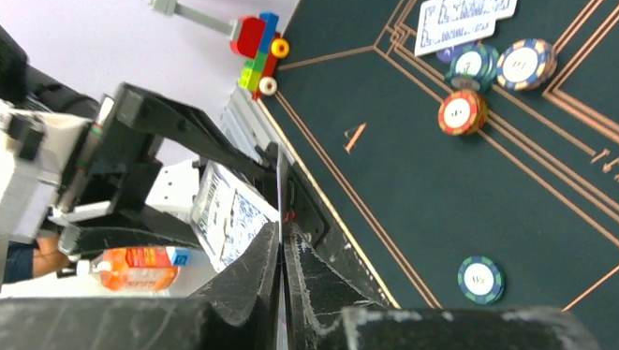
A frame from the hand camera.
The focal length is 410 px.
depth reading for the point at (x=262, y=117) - 70.3 centimeters
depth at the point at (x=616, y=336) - 29.8 centimeters
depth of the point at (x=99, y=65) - 65.6 centimeters
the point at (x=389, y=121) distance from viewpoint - 48.6 centimeters
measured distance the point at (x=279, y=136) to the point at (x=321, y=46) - 15.4 centimeters
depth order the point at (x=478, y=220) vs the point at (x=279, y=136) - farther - the point at (x=279, y=136)
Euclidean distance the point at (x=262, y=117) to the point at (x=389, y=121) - 28.1 centimeters
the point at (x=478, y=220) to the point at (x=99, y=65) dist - 61.7 centimeters
